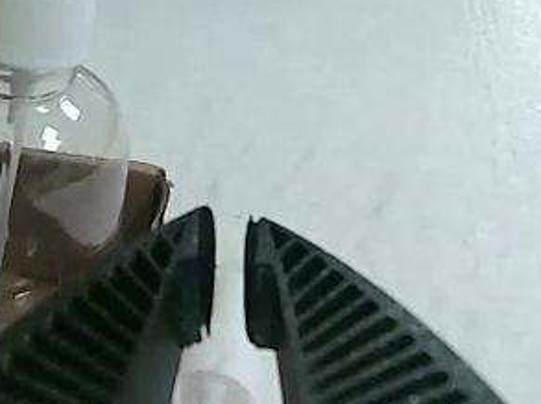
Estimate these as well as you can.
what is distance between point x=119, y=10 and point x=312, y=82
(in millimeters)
roughly 90 millimeters
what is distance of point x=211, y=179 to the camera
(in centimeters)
28.9 centimeters.
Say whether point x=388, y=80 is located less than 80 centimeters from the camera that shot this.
Yes.
